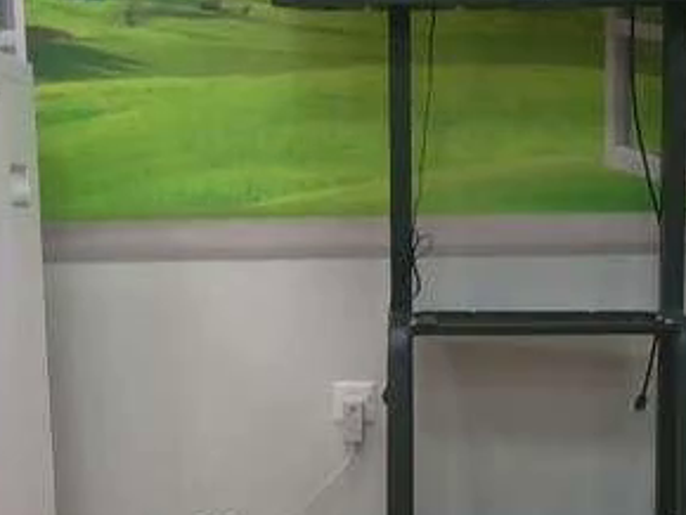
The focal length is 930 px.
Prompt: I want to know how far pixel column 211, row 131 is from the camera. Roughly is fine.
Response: Approximately 1.9 m.

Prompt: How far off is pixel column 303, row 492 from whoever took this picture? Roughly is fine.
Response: Roughly 1.9 m from the viewpoint.

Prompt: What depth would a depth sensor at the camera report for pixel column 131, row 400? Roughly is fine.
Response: Close to 2.0 m.

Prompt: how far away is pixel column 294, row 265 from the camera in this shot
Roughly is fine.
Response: About 1.9 m from the camera.

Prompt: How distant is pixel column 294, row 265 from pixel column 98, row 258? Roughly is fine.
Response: I'd say 0.4 m.

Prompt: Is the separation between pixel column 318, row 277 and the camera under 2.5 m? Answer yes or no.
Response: yes

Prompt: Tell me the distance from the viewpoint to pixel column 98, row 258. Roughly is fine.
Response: About 1.9 m.

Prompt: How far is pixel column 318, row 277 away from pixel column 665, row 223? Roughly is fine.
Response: They're about 0.7 m apart.

